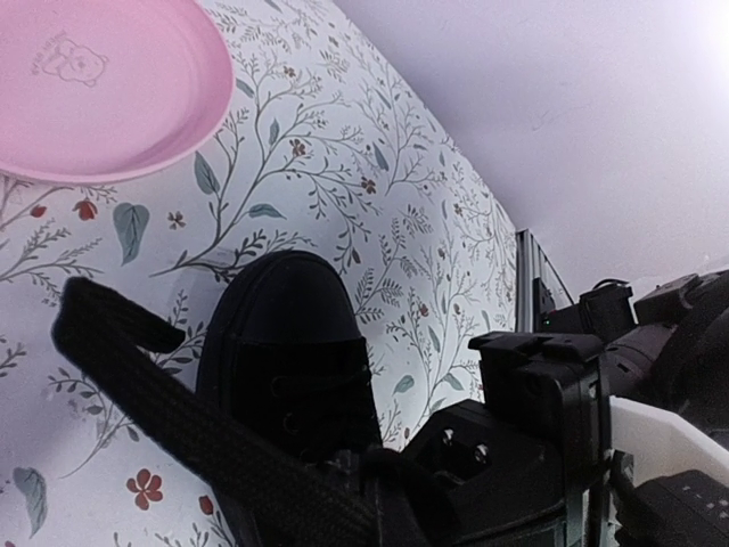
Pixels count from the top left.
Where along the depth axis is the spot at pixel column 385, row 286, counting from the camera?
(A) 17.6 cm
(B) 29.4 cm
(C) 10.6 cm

B

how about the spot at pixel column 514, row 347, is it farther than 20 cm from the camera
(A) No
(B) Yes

A

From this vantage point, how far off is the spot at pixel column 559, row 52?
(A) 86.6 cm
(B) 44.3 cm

B

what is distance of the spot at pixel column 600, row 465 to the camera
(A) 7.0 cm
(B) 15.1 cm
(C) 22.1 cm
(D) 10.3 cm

D

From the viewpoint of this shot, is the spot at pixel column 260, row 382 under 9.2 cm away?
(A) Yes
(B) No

B

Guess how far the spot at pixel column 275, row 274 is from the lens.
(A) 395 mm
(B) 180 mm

B

